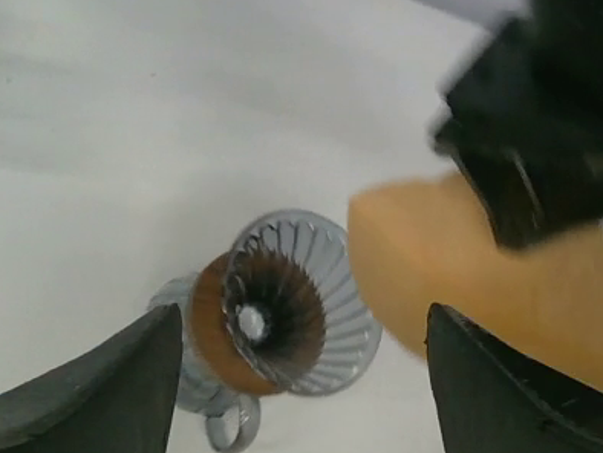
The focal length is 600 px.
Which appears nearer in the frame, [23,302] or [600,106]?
[600,106]

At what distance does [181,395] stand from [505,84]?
0.336 meters

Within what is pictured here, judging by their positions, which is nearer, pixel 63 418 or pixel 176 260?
pixel 63 418

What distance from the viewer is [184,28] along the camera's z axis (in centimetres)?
56.6

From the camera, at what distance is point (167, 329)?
0.137 meters

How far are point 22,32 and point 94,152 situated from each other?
0.367 ft

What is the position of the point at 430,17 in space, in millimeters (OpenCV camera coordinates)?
(164, -267, 771)

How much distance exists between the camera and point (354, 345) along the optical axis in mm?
376

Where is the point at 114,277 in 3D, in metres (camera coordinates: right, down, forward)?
(-0.144, 0.039, 0.459)

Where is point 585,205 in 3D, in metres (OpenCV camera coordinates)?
(0.095, -0.007, 0.200)

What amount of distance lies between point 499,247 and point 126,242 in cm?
31.5

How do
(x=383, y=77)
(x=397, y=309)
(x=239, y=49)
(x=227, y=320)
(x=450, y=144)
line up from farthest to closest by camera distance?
(x=383, y=77) > (x=239, y=49) > (x=227, y=320) > (x=397, y=309) > (x=450, y=144)

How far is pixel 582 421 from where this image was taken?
76 millimetres

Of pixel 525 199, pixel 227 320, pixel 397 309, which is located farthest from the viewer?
pixel 227 320

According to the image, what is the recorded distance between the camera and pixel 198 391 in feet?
1.378

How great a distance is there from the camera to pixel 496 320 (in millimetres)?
236

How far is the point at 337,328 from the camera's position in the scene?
1.329 ft

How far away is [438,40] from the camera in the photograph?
0.765 metres

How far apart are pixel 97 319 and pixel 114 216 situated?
3.26 inches

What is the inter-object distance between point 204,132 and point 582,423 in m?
0.494

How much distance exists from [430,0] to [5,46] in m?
0.572

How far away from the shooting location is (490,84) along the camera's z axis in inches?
7.04

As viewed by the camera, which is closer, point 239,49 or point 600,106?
point 600,106
